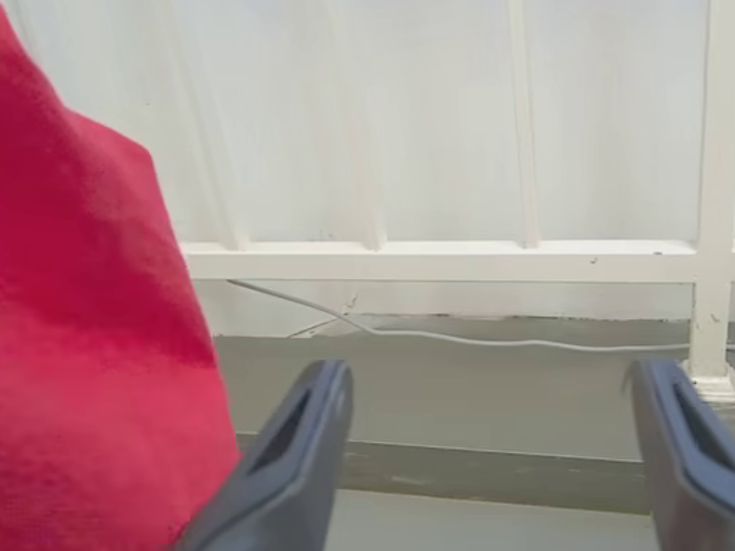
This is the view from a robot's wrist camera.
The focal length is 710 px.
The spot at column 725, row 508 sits 0.074 meters from the camera.
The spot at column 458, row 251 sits 0.815 meters from the camera.
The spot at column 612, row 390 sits 0.812 meters from the camera.
